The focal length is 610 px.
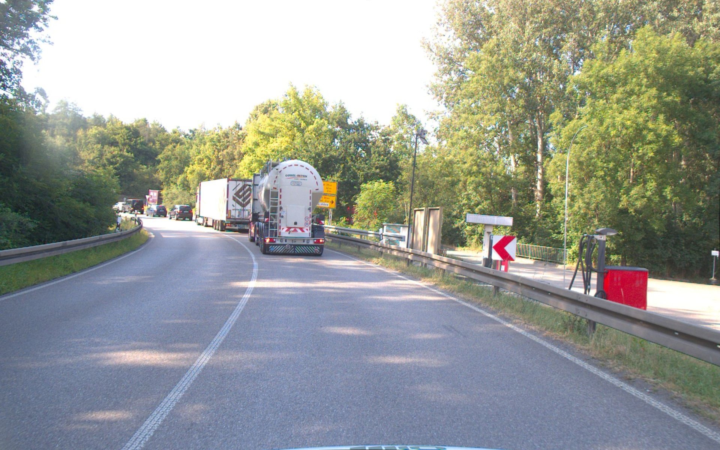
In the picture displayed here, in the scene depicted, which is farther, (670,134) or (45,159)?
(670,134)

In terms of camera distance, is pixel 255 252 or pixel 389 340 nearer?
pixel 389 340

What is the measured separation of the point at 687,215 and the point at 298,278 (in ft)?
112

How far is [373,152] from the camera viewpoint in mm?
55794

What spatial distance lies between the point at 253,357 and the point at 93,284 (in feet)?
27.4

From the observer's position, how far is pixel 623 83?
39.3 m

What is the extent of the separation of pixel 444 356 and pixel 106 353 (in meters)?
3.82

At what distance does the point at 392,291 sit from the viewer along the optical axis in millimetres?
13182

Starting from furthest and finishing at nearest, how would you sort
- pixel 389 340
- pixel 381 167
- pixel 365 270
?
pixel 381 167, pixel 365 270, pixel 389 340

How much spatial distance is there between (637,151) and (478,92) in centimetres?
1642

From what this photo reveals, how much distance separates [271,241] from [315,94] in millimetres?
37684

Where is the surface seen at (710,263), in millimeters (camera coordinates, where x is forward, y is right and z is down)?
(41051, 23391, 2687)

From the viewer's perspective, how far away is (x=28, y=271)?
1336cm

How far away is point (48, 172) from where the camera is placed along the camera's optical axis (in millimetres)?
19853

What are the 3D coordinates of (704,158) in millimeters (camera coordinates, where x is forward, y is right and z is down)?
(44090, 24652, -4351)

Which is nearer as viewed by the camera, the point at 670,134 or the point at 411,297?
the point at 411,297

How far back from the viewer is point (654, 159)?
126 feet

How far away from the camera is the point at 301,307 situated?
10.3 metres

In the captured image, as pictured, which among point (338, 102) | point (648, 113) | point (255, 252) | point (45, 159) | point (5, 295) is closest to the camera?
point (5, 295)

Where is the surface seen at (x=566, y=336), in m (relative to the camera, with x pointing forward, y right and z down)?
(8.19, 2.71, 1.48)

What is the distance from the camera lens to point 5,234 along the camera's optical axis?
16.5m

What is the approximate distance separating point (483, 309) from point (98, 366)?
263 inches

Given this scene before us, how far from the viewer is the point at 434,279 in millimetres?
15719
